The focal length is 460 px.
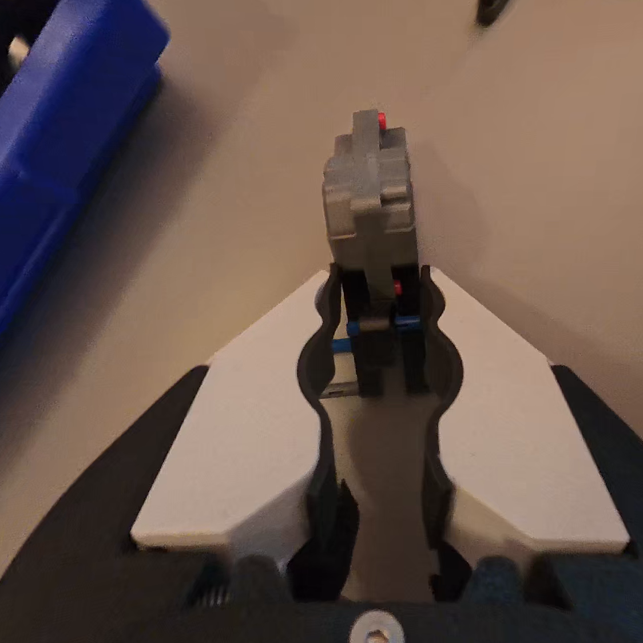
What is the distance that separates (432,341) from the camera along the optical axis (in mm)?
101

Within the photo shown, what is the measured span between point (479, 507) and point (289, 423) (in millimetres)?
34

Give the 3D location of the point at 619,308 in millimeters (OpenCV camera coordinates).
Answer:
(101, -4, 142)

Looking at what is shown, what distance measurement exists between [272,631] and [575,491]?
0.046 meters

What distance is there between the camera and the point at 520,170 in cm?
15.4

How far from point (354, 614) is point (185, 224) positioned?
16.3 centimetres

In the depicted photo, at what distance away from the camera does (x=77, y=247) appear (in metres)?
0.200

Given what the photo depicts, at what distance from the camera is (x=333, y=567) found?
16.2 cm

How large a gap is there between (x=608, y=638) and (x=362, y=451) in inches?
4.70

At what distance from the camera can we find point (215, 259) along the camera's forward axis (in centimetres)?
18.4

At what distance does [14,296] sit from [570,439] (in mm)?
178

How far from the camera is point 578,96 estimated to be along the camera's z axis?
15.0 centimetres

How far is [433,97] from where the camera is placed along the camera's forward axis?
0.164 metres

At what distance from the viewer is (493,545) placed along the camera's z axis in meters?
0.063

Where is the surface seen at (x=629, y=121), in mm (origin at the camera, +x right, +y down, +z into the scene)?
(106, -68, 145)

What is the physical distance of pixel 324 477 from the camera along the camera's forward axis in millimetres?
72

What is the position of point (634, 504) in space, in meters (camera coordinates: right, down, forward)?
(0.046, 0.027, 0.061)
